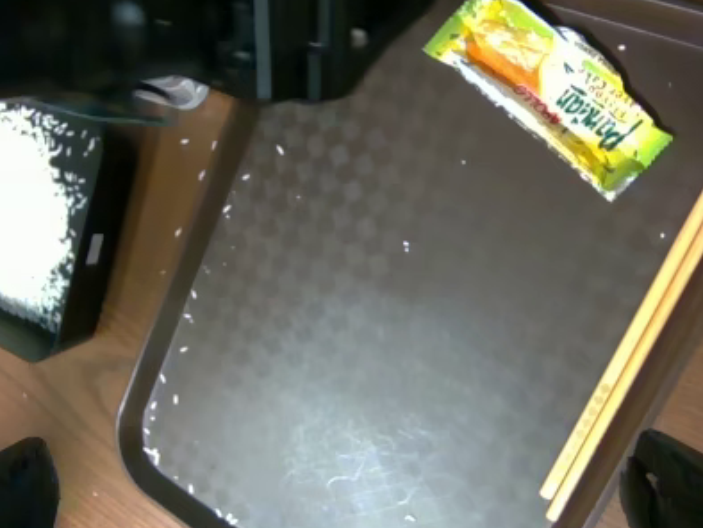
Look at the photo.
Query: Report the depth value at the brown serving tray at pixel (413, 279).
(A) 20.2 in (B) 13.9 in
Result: (B)
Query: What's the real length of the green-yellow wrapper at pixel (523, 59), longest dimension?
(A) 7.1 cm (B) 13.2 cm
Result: (B)
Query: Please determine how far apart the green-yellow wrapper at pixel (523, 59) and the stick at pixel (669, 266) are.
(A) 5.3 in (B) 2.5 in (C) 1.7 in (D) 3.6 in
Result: (A)
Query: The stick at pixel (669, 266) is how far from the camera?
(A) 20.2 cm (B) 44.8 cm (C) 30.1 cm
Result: (C)
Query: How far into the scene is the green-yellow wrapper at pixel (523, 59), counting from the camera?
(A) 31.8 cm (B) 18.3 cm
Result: (A)
